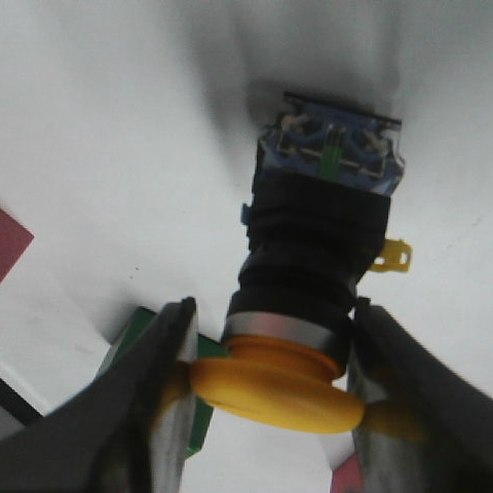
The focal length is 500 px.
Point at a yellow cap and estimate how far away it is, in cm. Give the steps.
Position in the image: (272, 382)
Endpoints: (194, 361), (363, 404)
Size in the image = sqrt((363 - 194)^2 + (404 - 361)^2) = 174 px
True size ≈ 3.4 cm
Distance = focal length * true size / size in the image = 500 * 3.4 / 174 = 9.8 cm
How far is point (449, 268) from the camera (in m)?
0.17
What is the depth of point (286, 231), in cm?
11.6
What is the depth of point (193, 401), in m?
0.12
